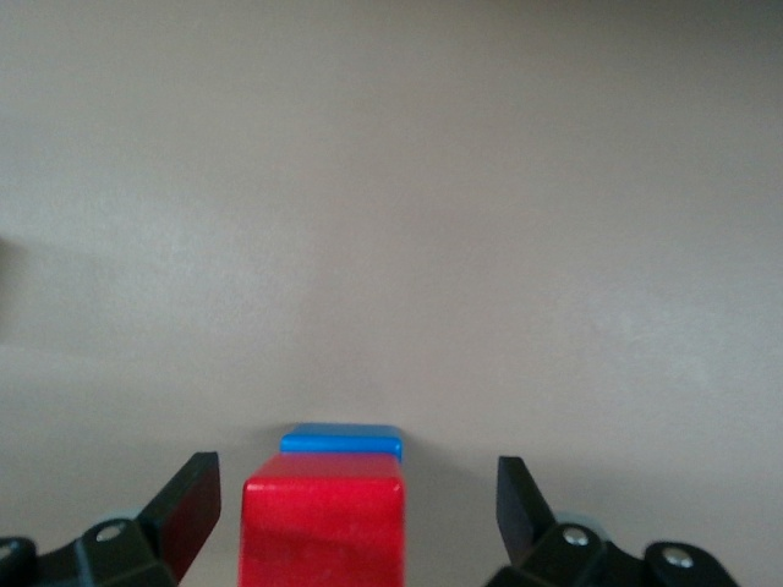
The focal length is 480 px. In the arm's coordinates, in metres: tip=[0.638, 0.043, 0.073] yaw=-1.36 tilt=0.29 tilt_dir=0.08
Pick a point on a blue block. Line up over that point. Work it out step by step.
Blue block: at (343, 440)
Going straight down, the gripper lands at: (363, 467)
Gap right in the picture: about -0.009 m
Gap up in the picture: about 0.006 m
Picture right, in the arm's axes = (cos(yaw), sin(yaw)) = (cos(-1.36), sin(-1.36)) = (0.209, -0.978)
Picture up, in the arm's axes = (-sin(yaw), cos(yaw)) = (0.978, 0.209)
Move = gap right * picture right + gap up * picture up = -0.009 * (0.209, -0.978) + 0.006 * (0.978, 0.209) = (0.004, 0.010) m
Goal = tip + move = (0.638, 0.043) + (0.004, 0.010) = (0.642, 0.053) m
Length of the move = sqrt(0.004^2 + 0.010^2) = 0.011 m
Already lined up (within 0.02 m)? 0.011 < 0.02, so yes
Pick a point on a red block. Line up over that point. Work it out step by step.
Red block: at (326, 526)
Going straight down, the gripper lands at: (363, 467)
Gap right in the picture: about -0.011 m
Gap up in the picture: about -0.013 m
Picture right, in the arm's axes = (cos(yaw), sin(yaw)) = (cos(-1.36), sin(-1.36)) = (0.209, -0.978)
Picture up, in the arm's axes = (-sin(yaw), cos(yaw)) = (0.978, 0.209)
Move = gap right * picture right + gap up * picture up = -0.011 * (0.209, -0.978) + (-0.013) * (0.978, 0.209) = (-0.015, 0.008) m
Goal = tip + move = (0.638, 0.043) + (-0.015, 0.008) = (0.623, 0.051) m
Length of the move = sqrt((-0.015)^2 + 0.008^2) = 0.017 m
Already lined up (within 0.02 m)? 0.017 < 0.02, so yes
